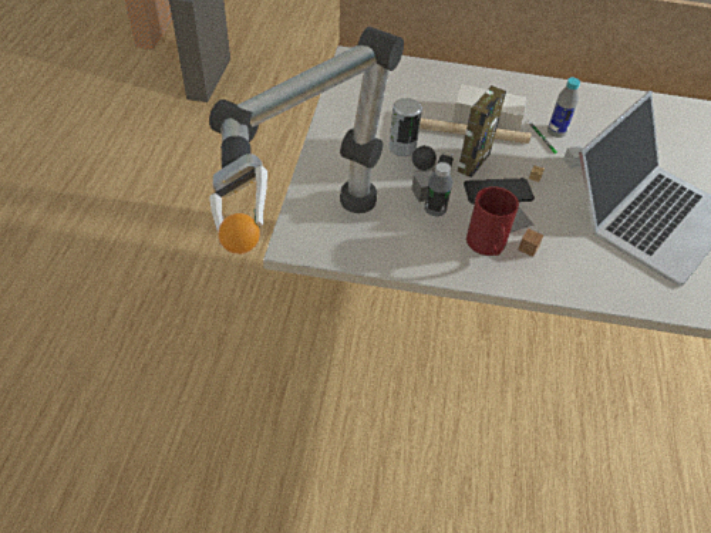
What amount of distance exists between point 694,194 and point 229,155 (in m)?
1.067

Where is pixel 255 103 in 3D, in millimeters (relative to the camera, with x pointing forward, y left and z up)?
(1184, 177, 290)

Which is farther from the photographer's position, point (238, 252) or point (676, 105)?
point (676, 105)

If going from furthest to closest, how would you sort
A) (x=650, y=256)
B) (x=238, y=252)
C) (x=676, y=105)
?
(x=676, y=105) > (x=650, y=256) > (x=238, y=252)

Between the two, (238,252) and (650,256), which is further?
(650,256)

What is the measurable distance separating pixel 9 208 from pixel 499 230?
201.4cm

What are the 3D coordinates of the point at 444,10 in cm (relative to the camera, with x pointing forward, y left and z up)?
(179.7, -24.2, 69.6)

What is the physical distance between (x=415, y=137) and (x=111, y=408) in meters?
1.240

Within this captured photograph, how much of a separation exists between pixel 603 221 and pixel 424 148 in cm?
42.5

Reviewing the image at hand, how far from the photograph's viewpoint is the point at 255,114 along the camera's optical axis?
118.5 cm

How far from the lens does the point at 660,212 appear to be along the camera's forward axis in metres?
1.447

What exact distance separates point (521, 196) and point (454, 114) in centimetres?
30.3

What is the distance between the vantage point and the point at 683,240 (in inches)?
54.83

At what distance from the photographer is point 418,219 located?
1.414m

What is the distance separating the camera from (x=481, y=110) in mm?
1384

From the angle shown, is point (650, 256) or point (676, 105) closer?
point (650, 256)

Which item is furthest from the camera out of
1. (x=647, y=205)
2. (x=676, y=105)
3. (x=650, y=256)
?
(x=676, y=105)

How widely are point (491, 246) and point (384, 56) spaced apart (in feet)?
1.412

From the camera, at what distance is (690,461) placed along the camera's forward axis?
1.965 m

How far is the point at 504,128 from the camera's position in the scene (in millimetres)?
1624

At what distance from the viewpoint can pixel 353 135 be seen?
1.304 metres

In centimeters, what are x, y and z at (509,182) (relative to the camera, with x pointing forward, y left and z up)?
(149.4, -35.3, 19.2)

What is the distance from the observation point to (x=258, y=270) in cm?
238.8
